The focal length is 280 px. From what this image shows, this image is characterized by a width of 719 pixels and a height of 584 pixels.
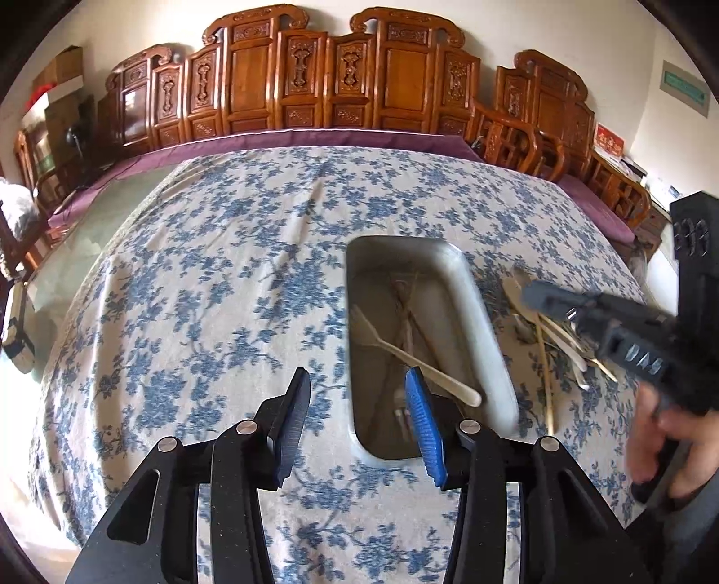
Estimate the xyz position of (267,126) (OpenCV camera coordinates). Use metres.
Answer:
(-0.417, -0.815, 1.017)

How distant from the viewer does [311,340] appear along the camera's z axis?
0.256 metres

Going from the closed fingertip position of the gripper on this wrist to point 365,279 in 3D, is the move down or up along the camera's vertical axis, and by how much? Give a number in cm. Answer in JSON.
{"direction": "up", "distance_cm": 6.3}

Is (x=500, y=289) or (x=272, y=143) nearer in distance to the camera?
(x=500, y=289)

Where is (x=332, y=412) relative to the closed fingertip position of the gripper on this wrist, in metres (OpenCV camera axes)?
(-0.021, 0.053, 0.084)

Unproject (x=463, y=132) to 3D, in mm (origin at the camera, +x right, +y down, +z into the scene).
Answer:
(489, -815, 1050)

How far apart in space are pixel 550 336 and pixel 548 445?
265 mm

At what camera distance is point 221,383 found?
0.722 feet

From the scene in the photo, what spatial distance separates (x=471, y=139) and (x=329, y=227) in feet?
3.512

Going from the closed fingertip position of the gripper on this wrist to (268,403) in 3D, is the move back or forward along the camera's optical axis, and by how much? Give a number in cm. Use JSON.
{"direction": "back", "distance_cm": 3.7}

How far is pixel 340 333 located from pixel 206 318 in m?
0.144

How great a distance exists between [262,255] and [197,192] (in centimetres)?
26.1

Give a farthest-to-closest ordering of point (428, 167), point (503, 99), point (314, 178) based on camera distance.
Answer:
1. point (503, 99)
2. point (428, 167)
3. point (314, 178)

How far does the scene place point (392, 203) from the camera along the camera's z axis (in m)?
0.416

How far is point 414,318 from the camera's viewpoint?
0.909ft

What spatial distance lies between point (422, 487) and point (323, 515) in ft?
0.259

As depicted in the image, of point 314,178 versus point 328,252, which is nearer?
point 328,252

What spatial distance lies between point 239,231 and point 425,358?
0.295m

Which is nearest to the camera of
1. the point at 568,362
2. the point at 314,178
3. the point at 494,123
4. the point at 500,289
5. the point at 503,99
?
the point at 568,362

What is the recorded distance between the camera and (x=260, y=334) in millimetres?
255

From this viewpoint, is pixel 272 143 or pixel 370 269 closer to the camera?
pixel 370 269

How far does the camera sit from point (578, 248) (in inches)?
16.15

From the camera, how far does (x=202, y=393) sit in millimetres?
211

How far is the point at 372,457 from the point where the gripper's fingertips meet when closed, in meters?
0.060

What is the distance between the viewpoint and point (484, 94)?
93.8 cm

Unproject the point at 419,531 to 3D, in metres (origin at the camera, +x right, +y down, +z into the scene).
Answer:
(0.046, 0.171, 0.154)

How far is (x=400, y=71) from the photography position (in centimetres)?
87.8
